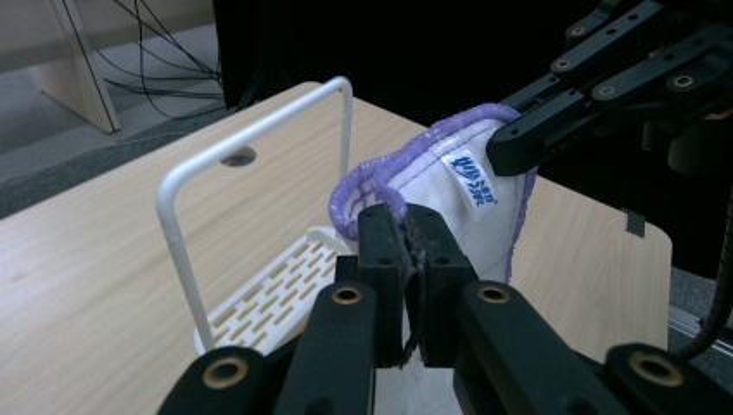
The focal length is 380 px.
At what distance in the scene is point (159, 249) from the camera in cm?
36.8

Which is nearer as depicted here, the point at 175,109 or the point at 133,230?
the point at 133,230

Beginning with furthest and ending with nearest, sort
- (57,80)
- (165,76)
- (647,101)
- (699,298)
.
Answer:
(165,76) → (57,80) → (699,298) → (647,101)

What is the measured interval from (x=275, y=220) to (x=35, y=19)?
135.6 centimetres

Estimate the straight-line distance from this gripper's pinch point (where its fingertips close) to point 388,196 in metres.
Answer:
0.03

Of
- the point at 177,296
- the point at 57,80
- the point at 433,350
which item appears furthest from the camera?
the point at 57,80

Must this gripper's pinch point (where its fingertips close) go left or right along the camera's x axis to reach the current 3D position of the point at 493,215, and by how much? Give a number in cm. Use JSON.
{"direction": "right", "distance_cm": 4.1}

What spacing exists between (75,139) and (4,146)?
217 millimetres

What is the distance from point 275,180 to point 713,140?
39.9cm

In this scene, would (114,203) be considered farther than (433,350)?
Yes

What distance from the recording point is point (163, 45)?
6.132 ft

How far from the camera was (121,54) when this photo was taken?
1848 millimetres

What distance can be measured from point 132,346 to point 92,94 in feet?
4.87

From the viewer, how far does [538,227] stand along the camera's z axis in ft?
1.50

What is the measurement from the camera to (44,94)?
1662mm

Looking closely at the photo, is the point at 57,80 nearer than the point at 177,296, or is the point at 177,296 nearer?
the point at 177,296

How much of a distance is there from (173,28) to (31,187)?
2.659 feet

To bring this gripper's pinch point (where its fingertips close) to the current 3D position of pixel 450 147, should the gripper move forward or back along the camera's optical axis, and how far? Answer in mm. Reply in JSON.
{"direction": "forward", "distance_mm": 32}

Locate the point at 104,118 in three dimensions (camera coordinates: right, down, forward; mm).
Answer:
(-1037, -353, 1472)

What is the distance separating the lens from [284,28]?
1.37 meters

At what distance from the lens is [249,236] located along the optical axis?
39.5 cm

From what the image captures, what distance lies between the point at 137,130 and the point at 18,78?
0.74 m

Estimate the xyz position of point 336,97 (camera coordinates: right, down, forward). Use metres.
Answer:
(-0.052, -0.188, 0.642)

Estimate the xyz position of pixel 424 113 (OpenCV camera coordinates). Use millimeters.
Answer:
(186, -305, 1210)

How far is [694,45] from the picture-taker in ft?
0.44

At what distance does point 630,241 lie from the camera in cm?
45.6

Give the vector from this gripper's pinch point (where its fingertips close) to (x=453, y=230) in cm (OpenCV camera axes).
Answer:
(2.3, 0.1, 2.7)
